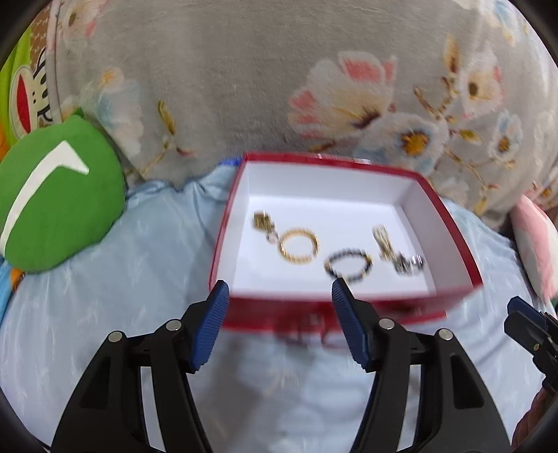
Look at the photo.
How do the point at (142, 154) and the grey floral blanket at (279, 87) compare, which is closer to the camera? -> The grey floral blanket at (279, 87).
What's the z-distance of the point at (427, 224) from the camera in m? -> About 0.311 m.
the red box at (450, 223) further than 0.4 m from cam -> No.
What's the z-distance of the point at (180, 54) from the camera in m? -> About 0.224 m.
